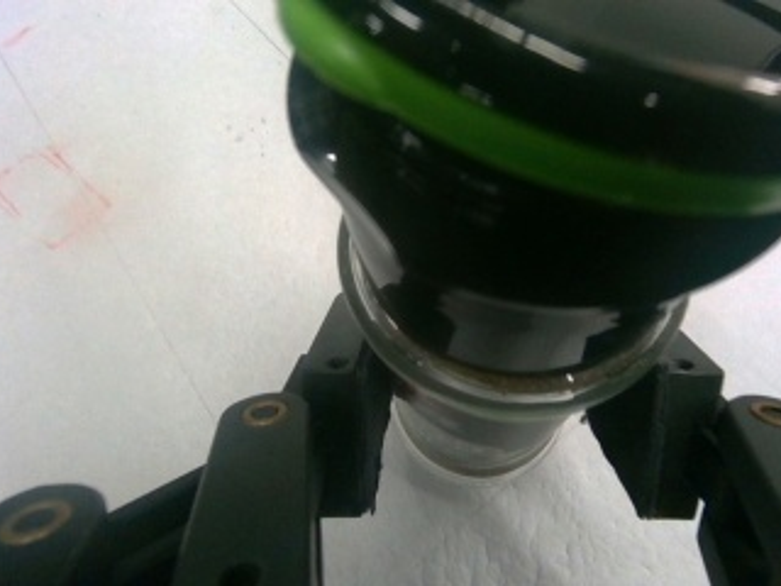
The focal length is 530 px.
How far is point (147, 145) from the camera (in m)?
0.19
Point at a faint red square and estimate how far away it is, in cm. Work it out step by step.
Location: (47, 198)
Endpoints: (17, 226), (76, 171)
Size in pixels = √((76 - 17)² + (226 - 171)²) = 81 px
True size ≈ 2.6 cm
Depth = focal length · true size / size in pixels = 530 · 2.6 / 81 = 17.0 cm
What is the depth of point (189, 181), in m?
0.18
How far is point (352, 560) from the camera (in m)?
0.13
